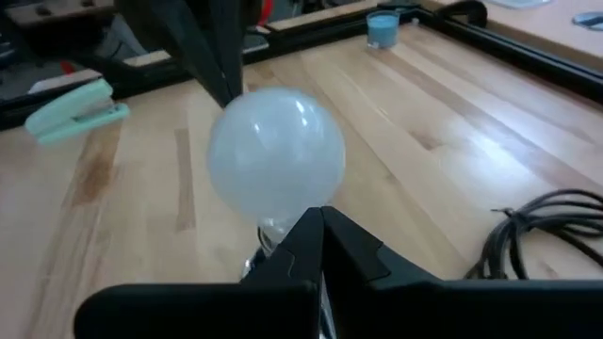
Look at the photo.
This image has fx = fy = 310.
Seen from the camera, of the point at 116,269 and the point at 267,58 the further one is the point at 267,58.
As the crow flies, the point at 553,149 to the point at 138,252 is fifteen inches.
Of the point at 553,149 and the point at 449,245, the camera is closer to the point at 449,245.
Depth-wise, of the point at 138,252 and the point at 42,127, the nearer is the point at 138,252.
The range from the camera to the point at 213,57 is six inches.
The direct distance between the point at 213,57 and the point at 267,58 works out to fifteen inches.
